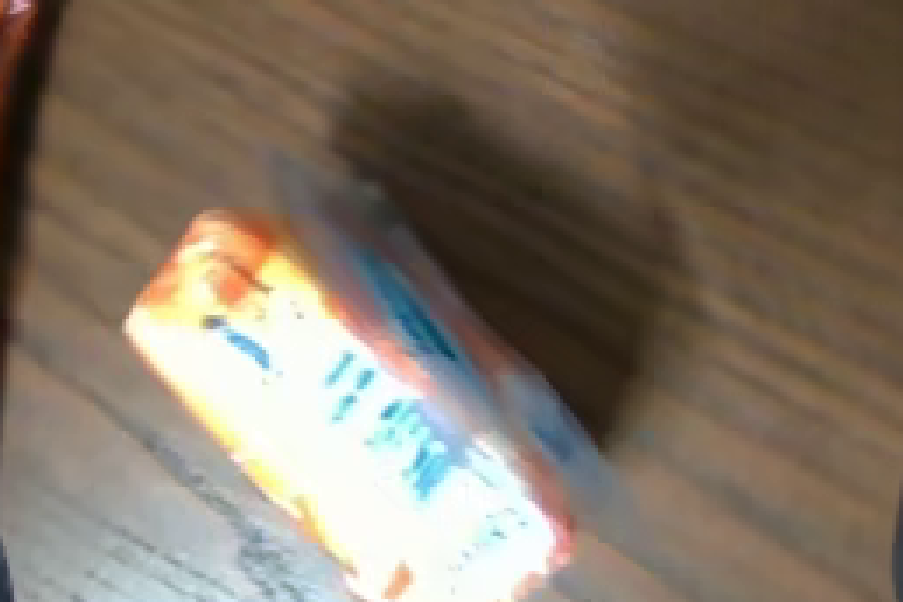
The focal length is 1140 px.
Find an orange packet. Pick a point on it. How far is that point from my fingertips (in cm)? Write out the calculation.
Where the fingertips would meet: at (417, 577), depth ≈ 9.5 cm
Orange packet: at (386, 421), depth ≈ 15.9 cm
Forward = object depth - fingertip depth = 15.9 - 9.5 = 6.4 cm
Right of the fingertips ≈ -0.4 cm
Down from the fingertips ≈ 0.2 cm
Straight-line distance = √(forward² + right² + down²) = √(6.4² + (-0.4)² + 0.2²) = 6.4 cm
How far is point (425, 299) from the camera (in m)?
0.183
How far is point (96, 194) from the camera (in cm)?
23.1
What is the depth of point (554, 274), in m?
0.210
